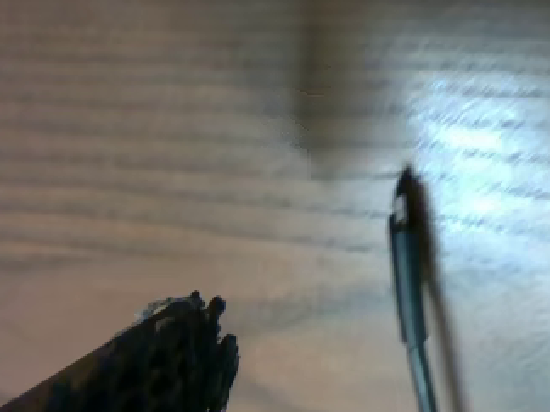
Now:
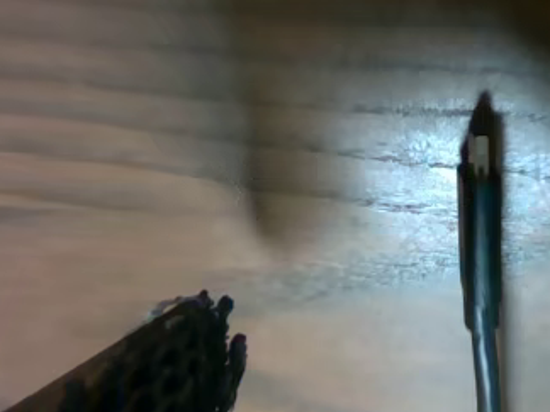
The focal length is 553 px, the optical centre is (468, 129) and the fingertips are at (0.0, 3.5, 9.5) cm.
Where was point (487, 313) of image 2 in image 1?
[414, 329]
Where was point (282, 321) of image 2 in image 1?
[272, 340]
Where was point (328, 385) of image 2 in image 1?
[313, 394]
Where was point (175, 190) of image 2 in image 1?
[189, 239]
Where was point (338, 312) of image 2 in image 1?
[317, 331]
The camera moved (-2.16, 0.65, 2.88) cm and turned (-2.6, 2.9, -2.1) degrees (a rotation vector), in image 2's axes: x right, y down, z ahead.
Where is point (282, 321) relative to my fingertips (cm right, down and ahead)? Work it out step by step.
Same point in image 1: (272, 340)
Lens distortion: small
Without the rotation = (272, 340) rotated by (2.6, -2.9, 2.1) degrees = (236, 308)
Disparity in x = 236 - 282 = -46 px
Pixels from centre = 236 - 468 = -232 px
Depth = (focal length · move right - pixels from centre · move ahead) / disparity = (553 · (-2.16) - (-232) · 2.88) / (-46) = (-1194.48 - (-668.16)) / (-46) = -526.32 / (-46) = 11.4 cm
Right of the camera = (x - centre x) · depth / focal length = (282 - 468) · 11.4 / 553 = -3.8 cm
Down from the camera = (y - centre y) · depth / focal length = (321 - 129) · 11.4 / 553 = 4.0 cm
Offset = (right, down, depth) - fingertips = (-3.8, 4.0, 11.4) - (0.0, 3.5, 9.5) = (-3.8, 0.5, 1.9) cm
Would closing now pinch that exact spot? maybe
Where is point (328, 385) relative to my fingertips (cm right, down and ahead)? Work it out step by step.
Same point in image 1: (313, 394)
Lens distortion: small
Without the rotation = (313, 394) rotated by (2.6, -2.9, 2.1) degrees = (277, 361)
Disparity in x = 277 - 328 = -51 px
Pixels from centre = 277 - 468 = -191 px
Depth = (focal length · move right - pixels from centre · move ahead) / disparity = (553 · (-2.16) - (-191) · 2.88) / (-51) = (-1194.48 - (-550.08)) / (-51) = -644.4 / (-51) = 12.6 cm
Right of the camera = (x - centre x) · depth / focal length = (328 - 468) · 12.6 / 553 = -3.2 cm
Down from the camera = (y - centre y) · depth / focal length = (385 - 129) · 12.6 / 553 = 5.8 cm
Offset = (right, down, depth) - fingertips = (-3.2, 5.8, 12.6) - (0.0, 3.5, 9.5) = (-3.2, 2.3, 3.1) cm
Would closing now pinch that exact spot? no
